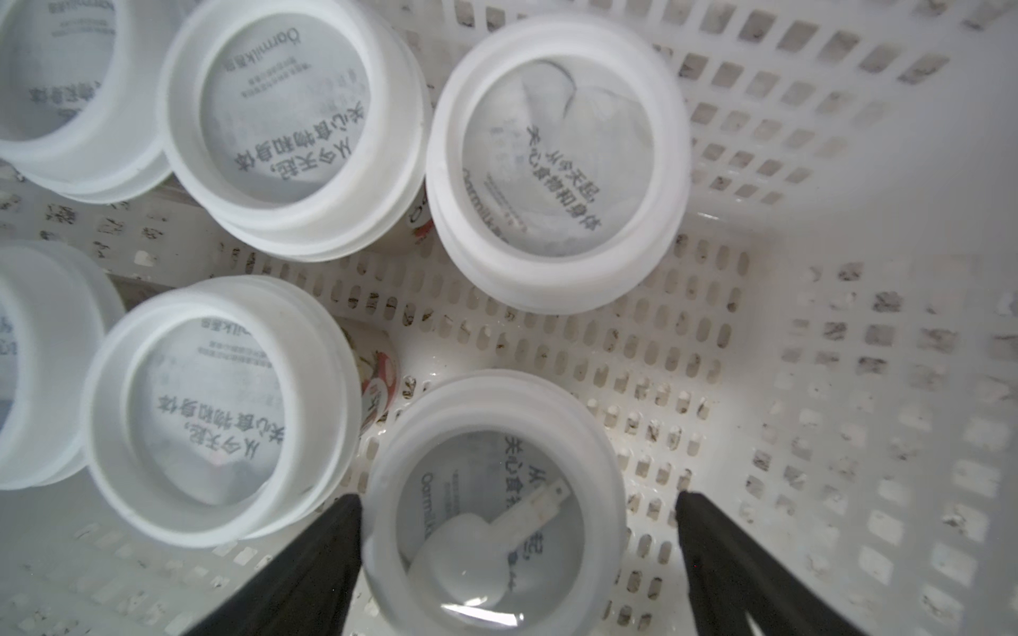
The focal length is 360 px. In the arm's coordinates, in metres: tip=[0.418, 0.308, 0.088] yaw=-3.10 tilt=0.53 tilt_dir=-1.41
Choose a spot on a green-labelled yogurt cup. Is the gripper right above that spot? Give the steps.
Green-labelled yogurt cup: pixel (496, 496)
Spot straight below the gripper: (514, 518)
Offset right in the picture: about -0.005 m
Offset up in the picture: about 0.006 m
Picture right, in the arm's axes = (cos(yaw), sin(yaw)) = (cos(-3.10), sin(-3.10)) = (-0.999, -0.042)
Picture up, in the arm's axes = (-sin(yaw), cos(yaw)) = (0.042, -0.999)
Move = offset right * picture right + offset up * picture up = -0.005 * (-0.999, -0.042) + 0.006 * (0.042, -0.999) = (0.005, -0.006) m
New position = tip + move = (0.418, 0.308) + (0.005, -0.006) = (0.423, 0.302) m
Length of the move = sqrt(0.005^2 + (-0.006)^2) = 0.008 m
Lined up (within 0.02 m)? 0.008 < 0.02, so yes
